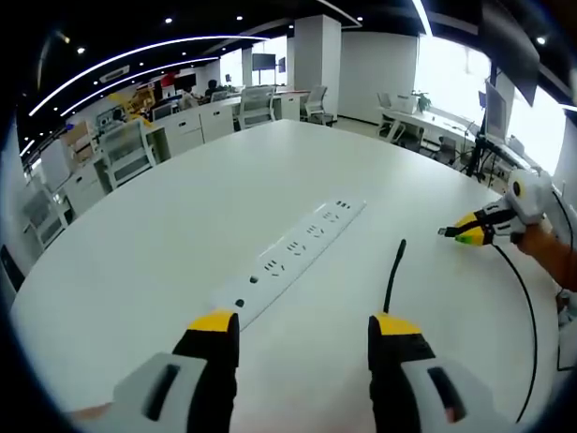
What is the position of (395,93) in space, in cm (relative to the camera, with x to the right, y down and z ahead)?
(208.0, -245.1, 293.8)

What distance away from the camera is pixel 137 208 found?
0.37 m

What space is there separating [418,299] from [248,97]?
2.31 metres

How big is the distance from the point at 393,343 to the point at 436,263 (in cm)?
23.6

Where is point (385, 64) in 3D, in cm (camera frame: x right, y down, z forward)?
(187.0, -303.3, 270.6)

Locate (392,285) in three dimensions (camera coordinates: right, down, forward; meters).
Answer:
(0.130, 0.086, 0.213)

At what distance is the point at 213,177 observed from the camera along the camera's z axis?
45.0 cm

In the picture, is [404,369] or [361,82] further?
[361,82]

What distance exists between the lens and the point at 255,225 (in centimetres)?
31.0

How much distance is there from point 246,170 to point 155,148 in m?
1.71

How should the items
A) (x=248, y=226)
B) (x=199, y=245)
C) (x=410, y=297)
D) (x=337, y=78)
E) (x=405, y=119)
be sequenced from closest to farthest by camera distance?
(x=410, y=297) → (x=199, y=245) → (x=248, y=226) → (x=405, y=119) → (x=337, y=78)

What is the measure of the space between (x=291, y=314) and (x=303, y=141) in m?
0.56

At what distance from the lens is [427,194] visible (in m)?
0.37

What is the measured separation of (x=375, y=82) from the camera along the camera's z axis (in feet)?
10.12

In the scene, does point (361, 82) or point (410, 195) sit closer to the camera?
point (410, 195)

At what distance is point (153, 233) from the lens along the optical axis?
11.77 inches

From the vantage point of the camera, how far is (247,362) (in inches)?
6.02

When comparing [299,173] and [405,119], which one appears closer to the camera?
[299,173]

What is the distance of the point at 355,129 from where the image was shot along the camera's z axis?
10.945ft

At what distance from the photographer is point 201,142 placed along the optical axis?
1.85m

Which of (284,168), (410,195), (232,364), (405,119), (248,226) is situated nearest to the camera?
(232,364)

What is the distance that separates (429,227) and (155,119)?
3815 mm

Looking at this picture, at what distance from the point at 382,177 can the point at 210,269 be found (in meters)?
0.41
